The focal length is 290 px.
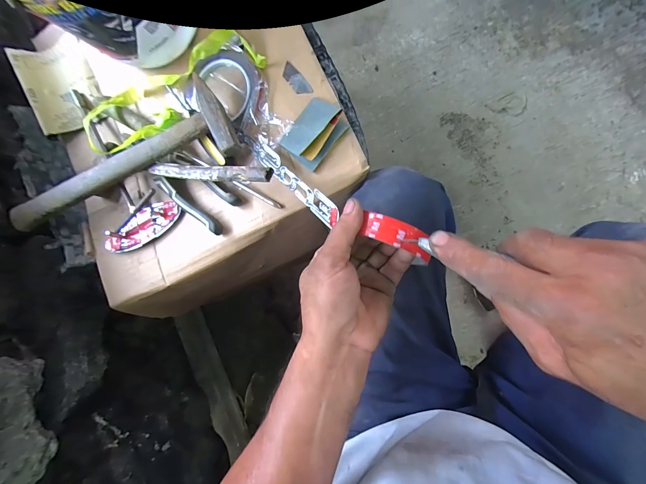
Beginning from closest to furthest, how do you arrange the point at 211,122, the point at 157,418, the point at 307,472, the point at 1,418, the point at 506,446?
the point at 307,472
the point at 506,446
the point at 211,122
the point at 1,418
the point at 157,418

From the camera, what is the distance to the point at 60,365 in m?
0.508

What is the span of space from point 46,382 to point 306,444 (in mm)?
526

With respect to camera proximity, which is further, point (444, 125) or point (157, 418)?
point (444, 125)

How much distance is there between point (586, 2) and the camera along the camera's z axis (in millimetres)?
776

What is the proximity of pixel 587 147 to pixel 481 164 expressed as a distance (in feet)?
0.862

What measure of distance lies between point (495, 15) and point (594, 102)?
34.9 centimetres

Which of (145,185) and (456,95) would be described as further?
(456,95)

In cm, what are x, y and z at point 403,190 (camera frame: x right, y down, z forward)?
(8.7, -5.6, 31.6)

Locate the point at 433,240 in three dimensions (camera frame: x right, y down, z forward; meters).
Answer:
(0.075, -0.001, 0.196)

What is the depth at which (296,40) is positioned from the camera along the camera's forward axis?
1.198 ft

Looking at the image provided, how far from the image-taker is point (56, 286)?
57.4 cm

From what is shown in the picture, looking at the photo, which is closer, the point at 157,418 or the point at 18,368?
the point at 18,368

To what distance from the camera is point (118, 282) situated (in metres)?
0.377

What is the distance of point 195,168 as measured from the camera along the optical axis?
0.338 metres

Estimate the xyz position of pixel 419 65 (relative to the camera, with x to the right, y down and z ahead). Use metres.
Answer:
(0.268, -0.492, 0.809)

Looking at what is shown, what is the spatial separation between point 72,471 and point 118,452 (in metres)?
0.069

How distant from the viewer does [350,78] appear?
82.4 cm

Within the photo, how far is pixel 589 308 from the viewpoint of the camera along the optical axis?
13.2cm

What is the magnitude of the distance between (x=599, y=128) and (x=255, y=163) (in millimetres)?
903

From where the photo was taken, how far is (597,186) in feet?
2.375

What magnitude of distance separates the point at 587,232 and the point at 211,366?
2.649ft

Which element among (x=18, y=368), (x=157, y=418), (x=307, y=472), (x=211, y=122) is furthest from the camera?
(x=157, y=418)
